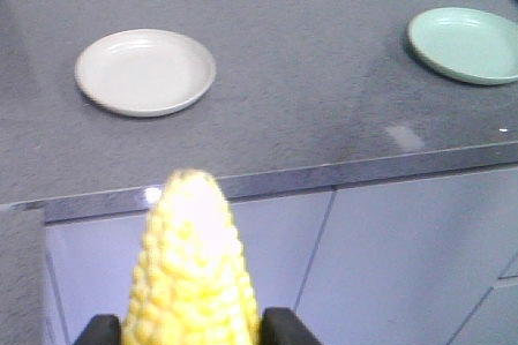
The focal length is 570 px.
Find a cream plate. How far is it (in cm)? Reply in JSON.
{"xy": [140, 72], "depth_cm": 85.5}
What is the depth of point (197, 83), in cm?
82.4
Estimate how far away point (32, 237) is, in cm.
65.1
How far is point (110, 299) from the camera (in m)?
0.887
